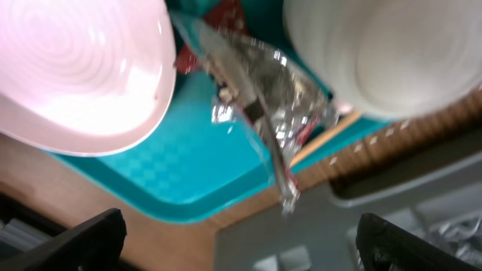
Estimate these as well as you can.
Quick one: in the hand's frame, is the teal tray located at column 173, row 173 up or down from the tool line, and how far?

6.5 cm down

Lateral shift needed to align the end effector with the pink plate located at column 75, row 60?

11.8 cm to the left

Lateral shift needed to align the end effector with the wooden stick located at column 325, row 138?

6.4 cm to the right

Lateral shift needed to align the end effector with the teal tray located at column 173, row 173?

6.6 cm to the left

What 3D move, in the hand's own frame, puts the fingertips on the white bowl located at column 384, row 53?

4.7 cm to the right; 6.2 cm up; 1.2 cm forward

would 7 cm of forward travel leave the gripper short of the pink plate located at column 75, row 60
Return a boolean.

true

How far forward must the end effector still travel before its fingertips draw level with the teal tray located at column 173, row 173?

12.7 cm

